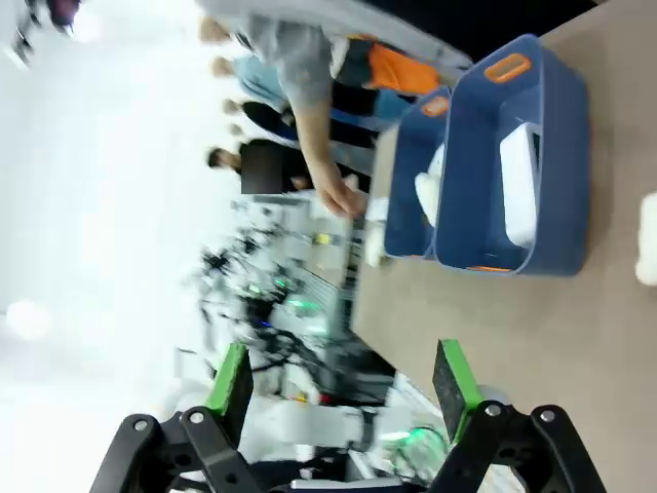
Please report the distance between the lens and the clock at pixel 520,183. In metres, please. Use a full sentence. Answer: The camera's distance to the clock at pixel 520,183 comes out to 0.35 m.
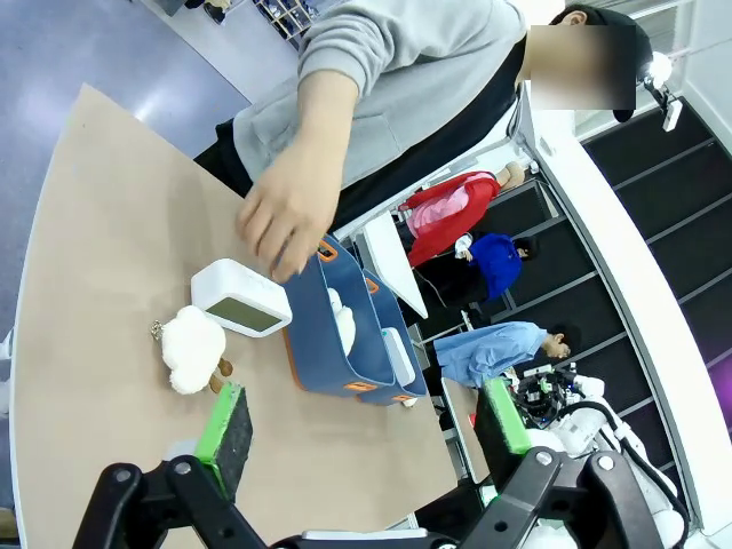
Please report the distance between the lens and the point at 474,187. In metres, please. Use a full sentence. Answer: The camera's distance to the point at 474,187 comes out to 2.48 m.
